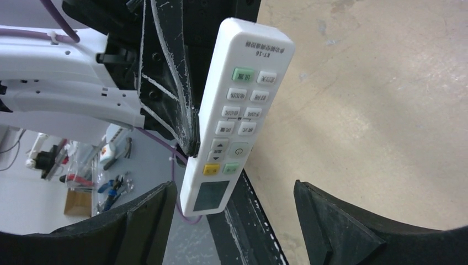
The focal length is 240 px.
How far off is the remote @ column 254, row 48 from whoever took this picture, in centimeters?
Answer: 10.9 cm
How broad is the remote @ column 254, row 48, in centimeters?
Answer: 3.7 cm
